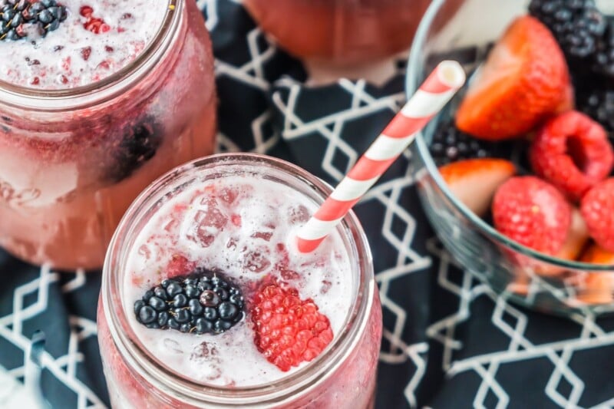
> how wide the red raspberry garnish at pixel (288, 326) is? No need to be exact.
roughly 2 centimetres
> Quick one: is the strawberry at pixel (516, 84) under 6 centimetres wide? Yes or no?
yes
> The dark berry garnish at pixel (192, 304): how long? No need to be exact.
roughly 3 centimetres
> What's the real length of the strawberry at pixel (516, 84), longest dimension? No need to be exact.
roughly 4 centimetres
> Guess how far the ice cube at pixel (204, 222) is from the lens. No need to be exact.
roughly 36 centimetres
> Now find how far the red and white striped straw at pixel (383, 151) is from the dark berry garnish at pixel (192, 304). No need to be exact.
roughly 6 centimetres
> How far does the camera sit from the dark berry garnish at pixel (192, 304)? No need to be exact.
roughly 34 centimetres
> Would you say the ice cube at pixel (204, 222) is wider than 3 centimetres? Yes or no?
no
